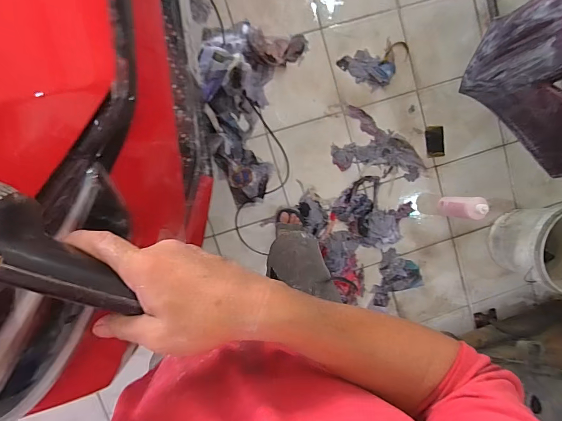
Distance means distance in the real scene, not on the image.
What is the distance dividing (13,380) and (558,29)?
4.081 feet

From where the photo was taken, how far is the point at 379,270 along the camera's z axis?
1.382 m

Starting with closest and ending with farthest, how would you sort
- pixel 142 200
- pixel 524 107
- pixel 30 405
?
1. pixel 30 405
2. pixel 142 200
3. pixel 524 107

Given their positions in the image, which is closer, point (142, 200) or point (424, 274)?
point (142, 200)

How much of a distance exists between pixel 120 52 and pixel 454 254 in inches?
52.68

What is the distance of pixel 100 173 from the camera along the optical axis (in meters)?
0.494

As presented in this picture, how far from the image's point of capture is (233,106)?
51.39 inches

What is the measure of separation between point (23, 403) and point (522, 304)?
160.6 cm

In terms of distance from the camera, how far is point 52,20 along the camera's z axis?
54.4 cm

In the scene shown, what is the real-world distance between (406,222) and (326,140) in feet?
1.447

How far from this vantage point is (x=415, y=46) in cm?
133.8

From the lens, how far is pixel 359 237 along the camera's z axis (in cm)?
136.7

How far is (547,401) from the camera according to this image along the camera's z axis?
0.962 metres

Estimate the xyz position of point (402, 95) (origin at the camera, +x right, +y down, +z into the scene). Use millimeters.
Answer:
(460, -425, 1365)

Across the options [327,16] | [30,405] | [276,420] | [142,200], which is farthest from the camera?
[327,16]

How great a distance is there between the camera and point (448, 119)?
135.4 centimetres

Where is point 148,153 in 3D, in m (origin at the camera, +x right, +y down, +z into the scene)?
(-0.241, -0.101, 0.701)

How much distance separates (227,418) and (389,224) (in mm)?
1178

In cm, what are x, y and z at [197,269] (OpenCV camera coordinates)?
(-6.0, 4.4, 26.9)

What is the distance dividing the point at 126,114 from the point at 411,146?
111.3 centimetres

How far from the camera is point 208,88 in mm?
1128

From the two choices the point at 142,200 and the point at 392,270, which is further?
the point at 392,270

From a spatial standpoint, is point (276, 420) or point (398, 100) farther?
point (398, 100)
